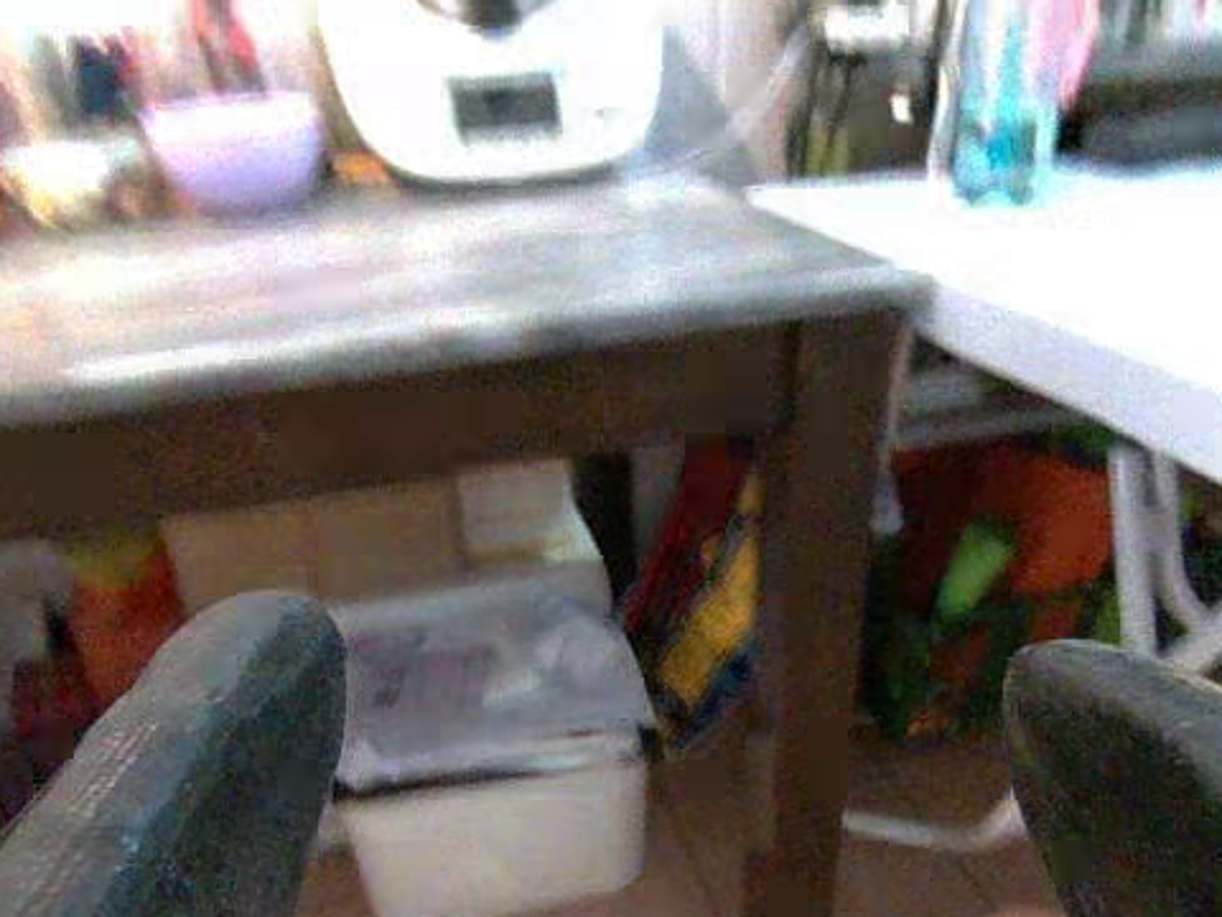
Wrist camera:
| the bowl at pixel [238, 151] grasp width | 12 cm. |
